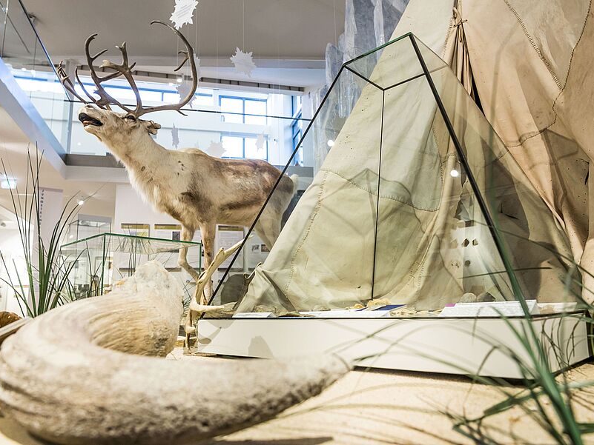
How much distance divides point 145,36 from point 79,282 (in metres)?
5.11

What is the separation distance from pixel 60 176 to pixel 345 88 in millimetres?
5368

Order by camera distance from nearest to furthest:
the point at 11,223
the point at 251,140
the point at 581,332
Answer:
the point at 581,332 → the point at 251,140 → the point at 11,223

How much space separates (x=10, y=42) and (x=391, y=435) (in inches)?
207

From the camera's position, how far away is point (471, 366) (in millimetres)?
1085

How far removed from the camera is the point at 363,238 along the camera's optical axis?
1983 mm

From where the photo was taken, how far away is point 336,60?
5.47 m

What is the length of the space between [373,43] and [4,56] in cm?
386

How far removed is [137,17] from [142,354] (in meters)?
6.11

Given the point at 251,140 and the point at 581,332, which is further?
the point at 251,140

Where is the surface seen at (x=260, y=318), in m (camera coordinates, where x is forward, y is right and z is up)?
(1.55, -0.14, -0.36)

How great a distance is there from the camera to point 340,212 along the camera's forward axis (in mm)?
1979

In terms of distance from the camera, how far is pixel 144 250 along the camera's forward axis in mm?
2324

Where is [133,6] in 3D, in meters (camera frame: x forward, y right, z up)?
(5.62, -2.24, 2.96)

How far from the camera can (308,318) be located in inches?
55.1

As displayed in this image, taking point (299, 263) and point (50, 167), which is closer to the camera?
point (299, 263)

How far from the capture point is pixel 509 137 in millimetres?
1932

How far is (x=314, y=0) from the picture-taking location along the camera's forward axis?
5808 millimetres

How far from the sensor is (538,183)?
1.85 meters

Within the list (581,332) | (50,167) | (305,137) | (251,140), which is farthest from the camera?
(251,140)

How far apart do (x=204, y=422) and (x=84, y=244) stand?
2.13 meters

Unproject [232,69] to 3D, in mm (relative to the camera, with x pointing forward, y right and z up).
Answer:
(7475, -1170, 2769)
